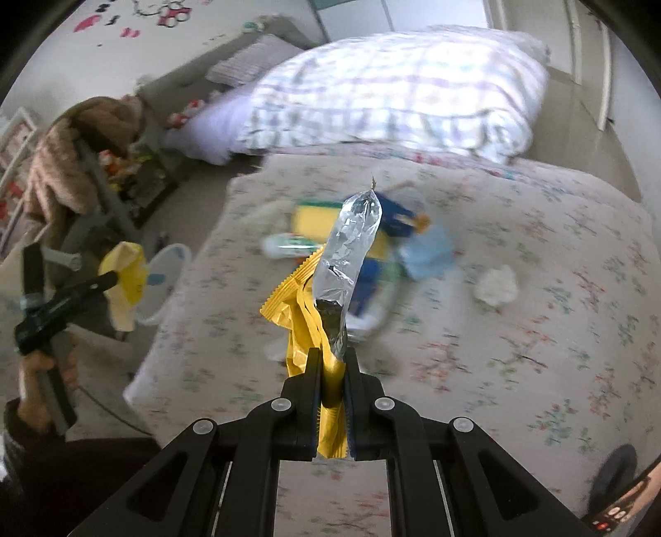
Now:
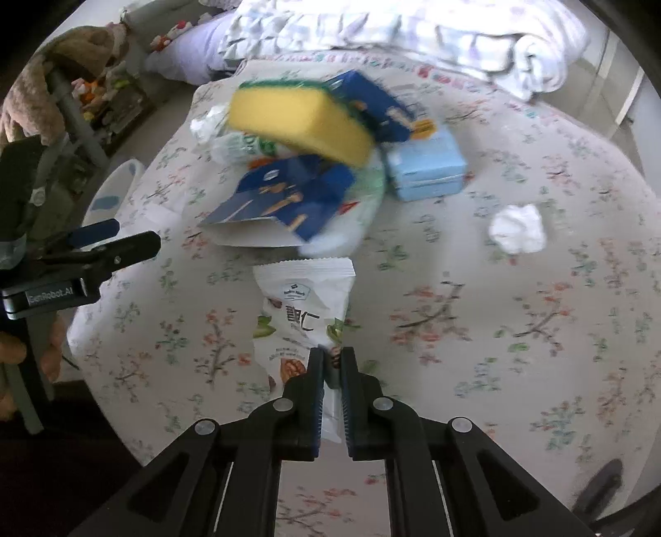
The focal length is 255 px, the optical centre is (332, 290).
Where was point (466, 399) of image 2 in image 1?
[472, 414]
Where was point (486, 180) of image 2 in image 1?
[474, 252]
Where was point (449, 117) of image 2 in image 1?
[442, 200]
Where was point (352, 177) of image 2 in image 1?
[375, 268]
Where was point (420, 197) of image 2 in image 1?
[426, 276]
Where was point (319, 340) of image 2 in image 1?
hidden
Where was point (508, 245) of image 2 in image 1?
[491, 300]
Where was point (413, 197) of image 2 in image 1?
[421, 276]
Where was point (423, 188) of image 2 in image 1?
[426, 270]
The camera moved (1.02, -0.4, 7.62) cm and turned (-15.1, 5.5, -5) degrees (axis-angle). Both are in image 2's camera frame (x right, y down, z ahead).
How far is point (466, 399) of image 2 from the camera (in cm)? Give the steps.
Same point in image 1: (472, 414)
Lens distortion: too large to triangulate
Estimated depth ≈ 13.5 cm
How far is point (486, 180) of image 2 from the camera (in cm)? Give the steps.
Same point in image 1: (474, 252)
Lens distortion: too large to triangulate
Estimated depth ≈ 17.0 cm
